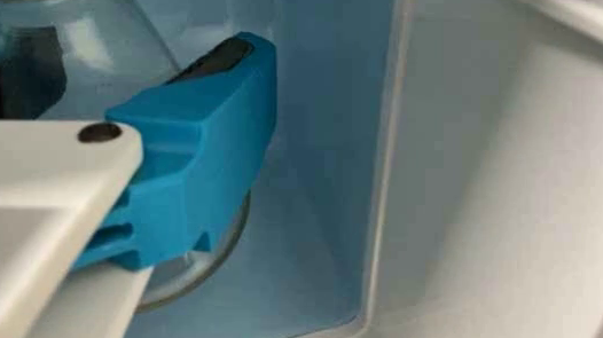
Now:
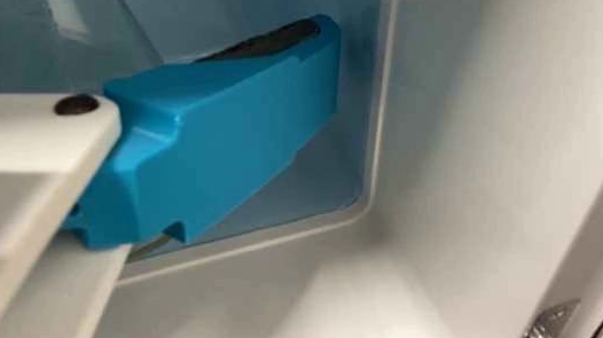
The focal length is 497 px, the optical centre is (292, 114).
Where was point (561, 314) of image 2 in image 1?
out of view
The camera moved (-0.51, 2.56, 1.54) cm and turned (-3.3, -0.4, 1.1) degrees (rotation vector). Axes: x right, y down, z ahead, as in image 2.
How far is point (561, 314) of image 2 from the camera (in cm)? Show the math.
In image 1: out of view, so can't triangulate
Estimated depth ≈ 12.2 cm
